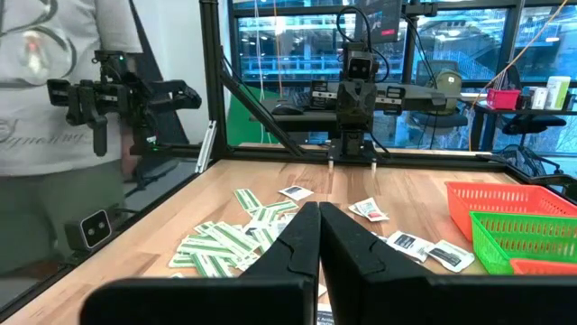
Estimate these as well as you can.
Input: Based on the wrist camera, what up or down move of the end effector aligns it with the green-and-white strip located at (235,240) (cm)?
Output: 19.6 down
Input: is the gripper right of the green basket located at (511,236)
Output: no
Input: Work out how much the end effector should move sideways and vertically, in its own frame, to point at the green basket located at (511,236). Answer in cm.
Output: 28.3 right / 17.3 down
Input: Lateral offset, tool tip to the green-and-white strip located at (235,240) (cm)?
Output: 9.5 left
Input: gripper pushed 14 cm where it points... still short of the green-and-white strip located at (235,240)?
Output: yes
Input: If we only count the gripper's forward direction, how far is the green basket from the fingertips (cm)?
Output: 23.7
